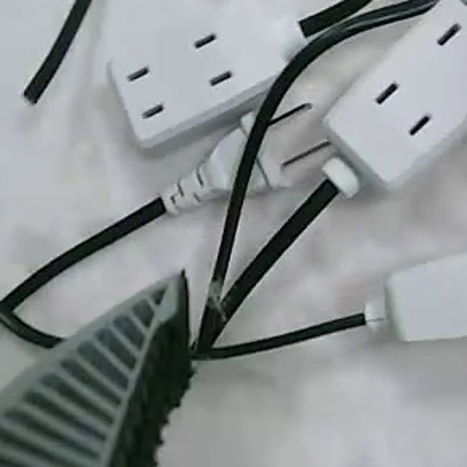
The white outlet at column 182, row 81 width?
About 2.7 centimetres
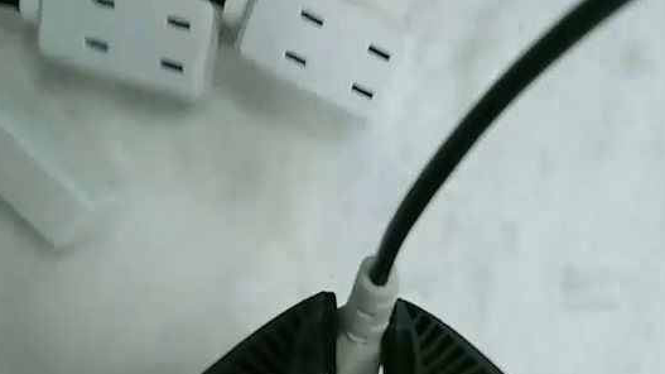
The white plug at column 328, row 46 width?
About 2.8 centimetres
